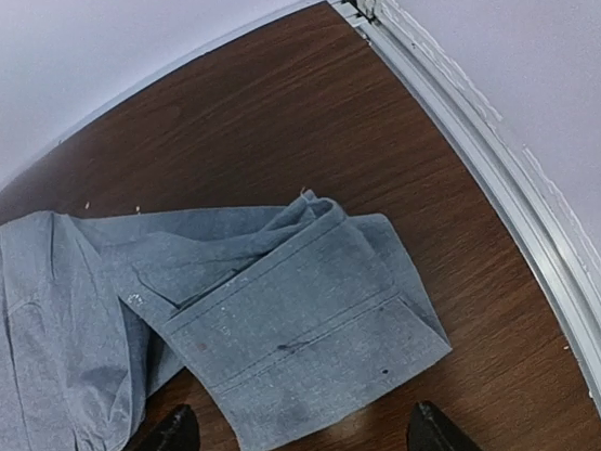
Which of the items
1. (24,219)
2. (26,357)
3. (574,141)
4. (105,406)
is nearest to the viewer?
(574,141)

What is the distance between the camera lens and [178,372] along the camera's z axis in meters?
0.207

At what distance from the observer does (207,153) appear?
262 millimetres

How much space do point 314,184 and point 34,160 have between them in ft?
1.081

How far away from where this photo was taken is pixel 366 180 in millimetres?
226

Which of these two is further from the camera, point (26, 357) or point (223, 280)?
point (26, 357)

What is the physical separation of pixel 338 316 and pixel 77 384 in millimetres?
195

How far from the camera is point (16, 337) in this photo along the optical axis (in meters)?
0.239

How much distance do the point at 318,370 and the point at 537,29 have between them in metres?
0.227

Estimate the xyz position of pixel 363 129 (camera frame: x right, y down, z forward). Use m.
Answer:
(0.042, -0.065, 0.241)

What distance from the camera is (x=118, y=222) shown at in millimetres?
257

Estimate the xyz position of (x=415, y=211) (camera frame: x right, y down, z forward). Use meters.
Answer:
(0.068, -0.008, 0.212)

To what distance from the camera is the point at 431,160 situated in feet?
0.727

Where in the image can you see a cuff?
[303,339]

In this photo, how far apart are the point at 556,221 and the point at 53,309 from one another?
15.47 inches

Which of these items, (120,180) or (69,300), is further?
(120,180)

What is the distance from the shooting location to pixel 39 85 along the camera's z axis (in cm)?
28.2

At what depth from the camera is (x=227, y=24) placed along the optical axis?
326mm
